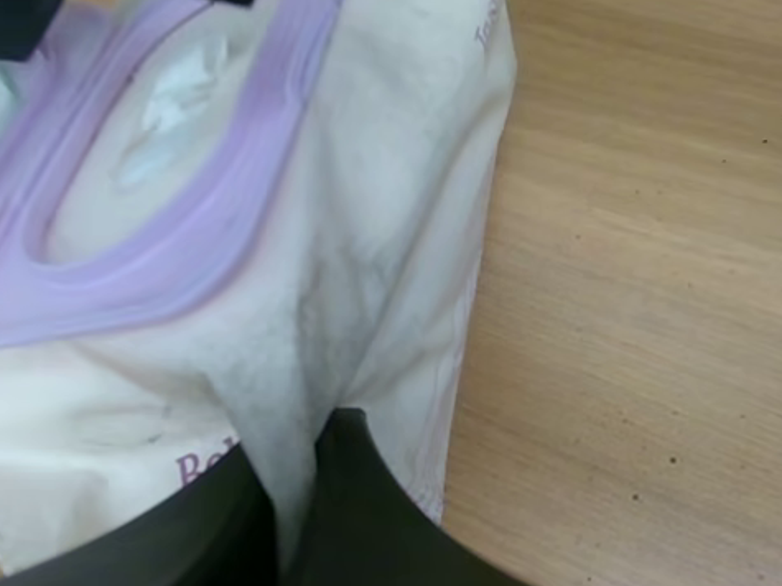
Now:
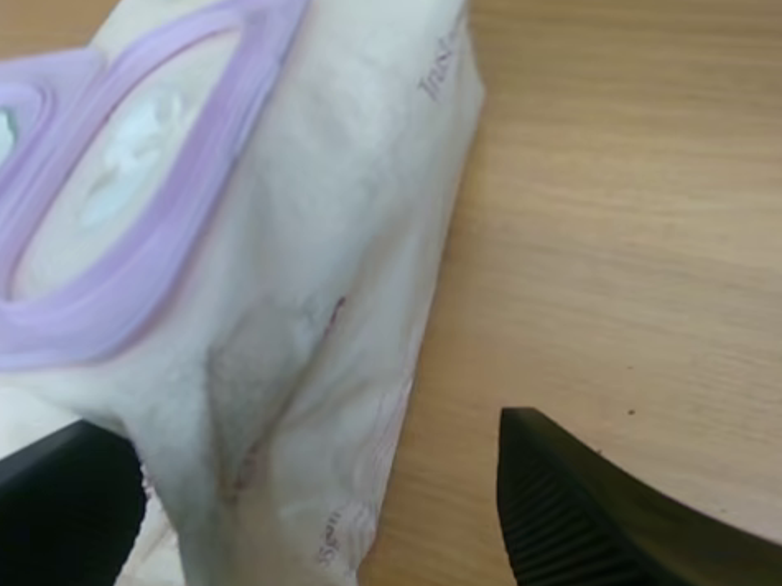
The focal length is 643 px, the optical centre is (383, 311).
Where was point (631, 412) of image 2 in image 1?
[673, 460]
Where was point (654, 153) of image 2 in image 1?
[726, 195]
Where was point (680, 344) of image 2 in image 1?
[734, 397]
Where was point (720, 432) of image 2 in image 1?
[766, 495]
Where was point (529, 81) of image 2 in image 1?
[603, 101]
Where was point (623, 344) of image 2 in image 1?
[673, 388]
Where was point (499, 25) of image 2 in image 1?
[579, 40]
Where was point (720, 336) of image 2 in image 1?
[776, 395]
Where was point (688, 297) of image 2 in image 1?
[747, 349]
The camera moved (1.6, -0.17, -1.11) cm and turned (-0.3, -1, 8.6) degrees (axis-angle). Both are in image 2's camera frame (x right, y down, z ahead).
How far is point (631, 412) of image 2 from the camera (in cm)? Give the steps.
Match in image 1: (673, 460)
Lens distortion: small
Without the rotation = (673, 460) rotated by (0.3, 1, -8.6) degrees = (705, 412)
Shift in x = 705 - 631 = 74 px
Pixels from centre = 705 - 383 = 322 px
Depth = (focal length · move right - pixels from centre · move ahead) / shift = (643 · 1.6 - 322 · (-1.11)) / 74 = (1028.8 - (-357.42)) / 74 = 1386.22 / 74 = 18.7 cm
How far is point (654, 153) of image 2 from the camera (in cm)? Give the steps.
Match in image 1: (726, 195)
Lens distortion: small
Without the rotation = (726, 195) rotated by (0.3, 1, -8.6) degrees = (719, 139)
Shift in x = 719 - 654 = 65 px
Pixels from centre = 719 - 383 = 336 px
Depth = (focal length · move right - pixels from centre · move ahead) / shift = (643 · 1.6 - 336 · (-1.11)) / 65 = (1028.8 - (-372.96)) / 65 = 1401.76 / 65 = 21.6 cm
